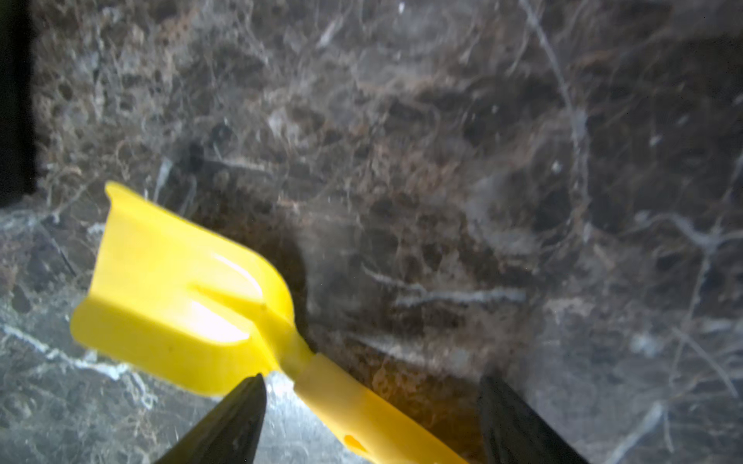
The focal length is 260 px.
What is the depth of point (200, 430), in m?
0.067
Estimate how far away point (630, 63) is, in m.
0.082
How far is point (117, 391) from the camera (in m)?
0.147
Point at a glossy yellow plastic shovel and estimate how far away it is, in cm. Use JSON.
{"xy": [180, 289], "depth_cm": 11.4}
